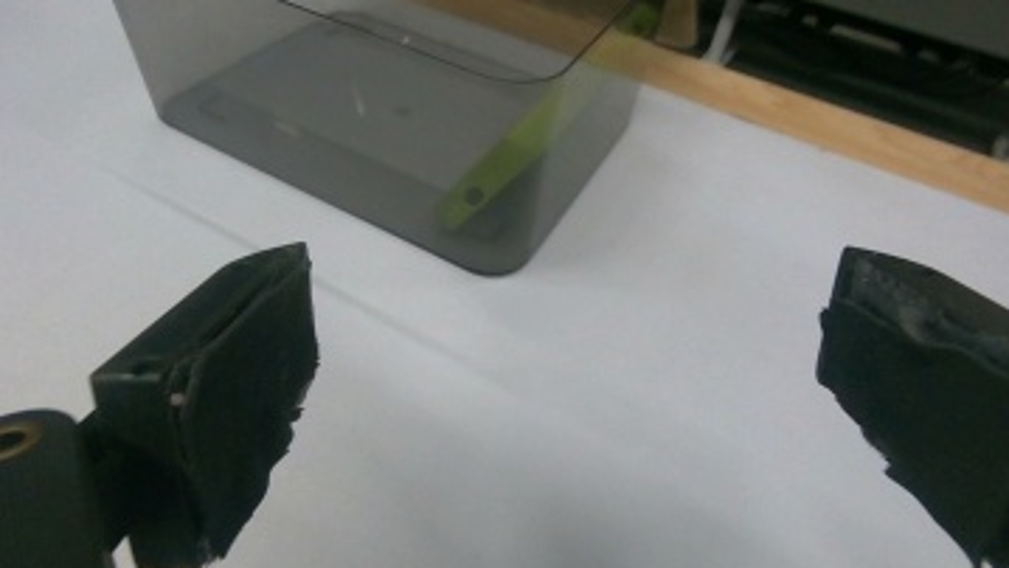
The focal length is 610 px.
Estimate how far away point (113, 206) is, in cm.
27.8
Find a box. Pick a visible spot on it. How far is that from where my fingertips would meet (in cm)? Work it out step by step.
Where the fingertips would meet: pixel (553, 282), depth ≈ 11.2 cm
Box: pixel (389, 49), depth ≈ 21.4 cm
Forward = object depth - fingertip depth = 21.4 - 11.2 = 10.2 cm
Right of the fingertips ≈ -4.9 cm
Down from the fingertips ≈ -7.6 cm
Distance = √(forward² + right² + down²) = √(10.2² + (-4.9)² + (-7.6)²) = 13.6 cm
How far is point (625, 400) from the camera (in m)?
0.23
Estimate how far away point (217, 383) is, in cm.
6.6
